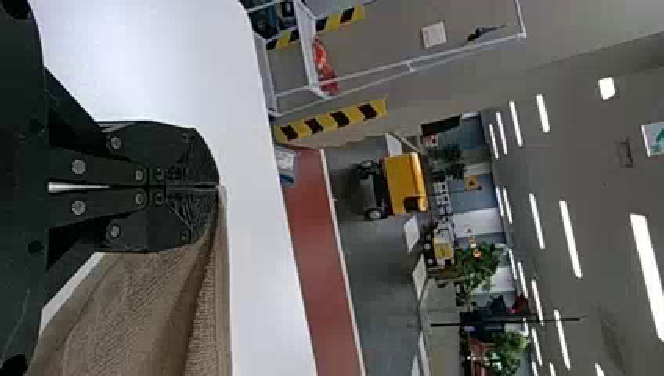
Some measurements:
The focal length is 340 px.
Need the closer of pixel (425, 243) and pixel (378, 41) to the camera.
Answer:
pixel (378, 41)
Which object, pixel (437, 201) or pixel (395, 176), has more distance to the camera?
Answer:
pixel (437, 201)
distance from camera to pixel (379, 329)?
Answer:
12.7 feet
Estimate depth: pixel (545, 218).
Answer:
22.7 feet
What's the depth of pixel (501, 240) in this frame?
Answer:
33.6 feet
